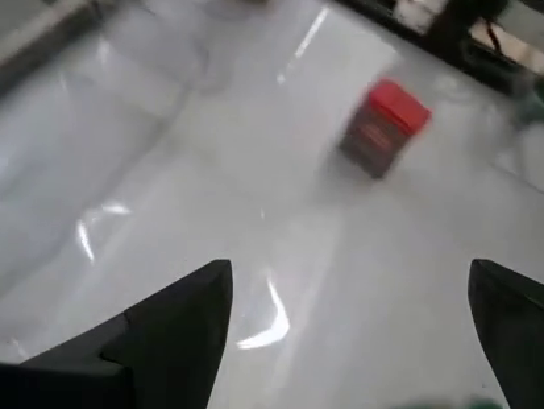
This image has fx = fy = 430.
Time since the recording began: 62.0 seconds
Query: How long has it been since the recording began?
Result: 62.0 seconds
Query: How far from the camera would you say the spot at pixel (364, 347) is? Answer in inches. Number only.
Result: 14
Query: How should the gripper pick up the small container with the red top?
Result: Close the fingers gently around its sides and lift it straight up.
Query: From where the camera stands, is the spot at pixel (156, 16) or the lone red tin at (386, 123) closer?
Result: lone red tin at (386, 123)
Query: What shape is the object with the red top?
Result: Roughly a rectangular box
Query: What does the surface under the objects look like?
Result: A shiny, whitish-grey surface
